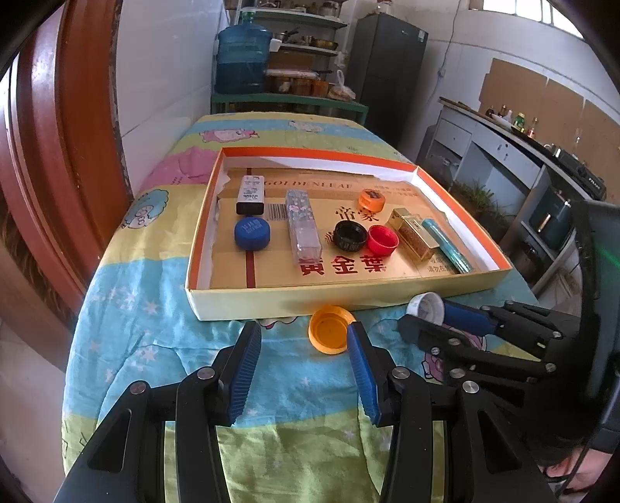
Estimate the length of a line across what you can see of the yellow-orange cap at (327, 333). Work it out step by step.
Real size ≈ 3.2 cm
Edges: (322, 353), (336, 305)
Size in the image = √((336 - 322)² + (353 - 305)²) = 50 px
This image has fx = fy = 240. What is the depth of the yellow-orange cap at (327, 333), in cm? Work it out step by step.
Distance = focal length · real size / size in the image = 240 · 3.2 / 50 = 15.4 cm
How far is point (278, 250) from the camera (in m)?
0.195
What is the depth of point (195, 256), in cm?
14.1
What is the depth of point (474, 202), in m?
1.133
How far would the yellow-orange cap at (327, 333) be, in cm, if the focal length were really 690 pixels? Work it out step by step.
Distance = focal length · real size / size in the image = 690 · 3.2 / 50 = 44.2 cm
